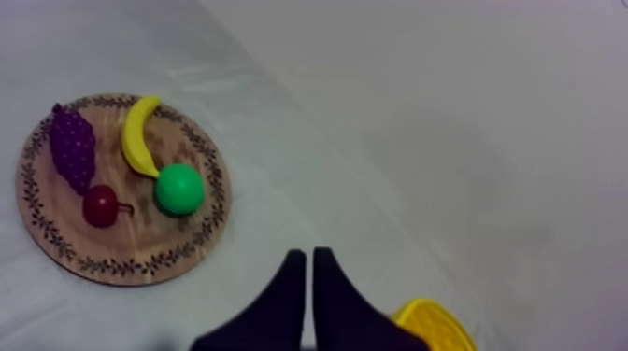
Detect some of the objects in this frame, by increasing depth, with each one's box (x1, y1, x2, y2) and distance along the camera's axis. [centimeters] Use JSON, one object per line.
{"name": "red toy cherry", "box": [82, 185, 134, 228], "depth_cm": 37.6}
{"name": "purple toy grapes", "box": [49, 104, 95, 195], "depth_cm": 39.0}
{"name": "round wooden plate", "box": [17, 94, 231, 286], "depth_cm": 41.8}
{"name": "green ball", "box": [155, 163, 205, 215], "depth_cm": 43.8}
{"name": "yellow toy banana", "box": [121, 96, 160, 178], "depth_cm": 45.8}
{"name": "yellow plastic lemon slice", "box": [392, 299, 477, 351], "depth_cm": 49.4}

